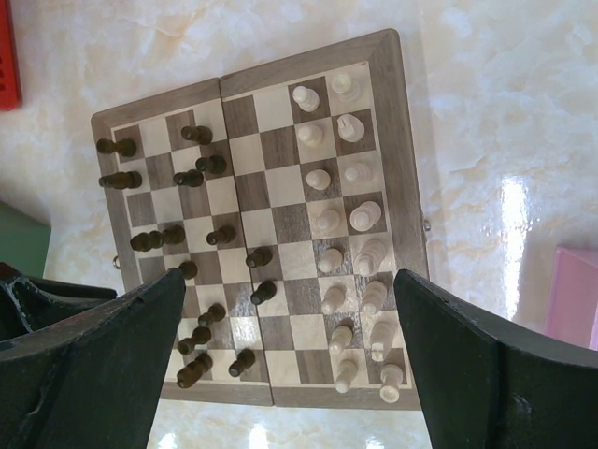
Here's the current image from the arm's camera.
Does the board @ 263,196 lie closer than 7 cm to the tips of the claw? no
Tell me whether the jaws would still fall short of the dark pawn @ 246,359 once pushed 2 cm along their axis. yes
Left or right of the gripper: the dark pawn @ 246,359? left
